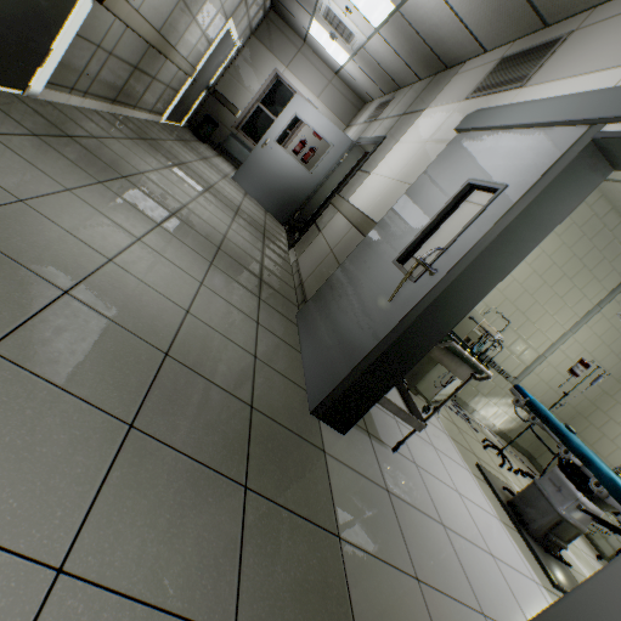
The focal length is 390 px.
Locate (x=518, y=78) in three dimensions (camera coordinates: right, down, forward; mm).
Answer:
(1675, -1878, 3040)

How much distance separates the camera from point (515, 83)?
302 cm

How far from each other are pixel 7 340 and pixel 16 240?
2.16 ft

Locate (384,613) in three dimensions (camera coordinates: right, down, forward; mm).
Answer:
(289, 1170, 1569)

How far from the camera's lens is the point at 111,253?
2.20 metres

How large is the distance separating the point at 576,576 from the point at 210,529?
12.7ft

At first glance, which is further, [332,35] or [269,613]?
[332,35]

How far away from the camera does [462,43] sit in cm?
426

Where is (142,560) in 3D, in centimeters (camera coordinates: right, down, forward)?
(-45, 67, 108)

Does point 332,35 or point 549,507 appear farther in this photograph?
point 332,35

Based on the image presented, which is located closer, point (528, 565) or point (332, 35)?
point (528, 565)

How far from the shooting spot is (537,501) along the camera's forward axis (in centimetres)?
348

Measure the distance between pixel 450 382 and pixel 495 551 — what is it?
1.59 metres

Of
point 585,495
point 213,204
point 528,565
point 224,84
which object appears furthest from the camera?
point 224,84

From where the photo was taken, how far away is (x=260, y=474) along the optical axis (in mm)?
1673

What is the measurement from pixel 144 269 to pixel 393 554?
2023mm

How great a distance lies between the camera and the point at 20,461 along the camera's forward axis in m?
1.05

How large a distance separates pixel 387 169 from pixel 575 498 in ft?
12.0

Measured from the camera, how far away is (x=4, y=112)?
2.65m

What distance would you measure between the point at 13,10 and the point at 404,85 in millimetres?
5799

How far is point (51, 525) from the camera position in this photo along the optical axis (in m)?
0.99

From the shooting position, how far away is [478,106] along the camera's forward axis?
11.1 ft

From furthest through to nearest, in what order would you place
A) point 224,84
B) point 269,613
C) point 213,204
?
point 224,84 > point 213,204 > point 269,613
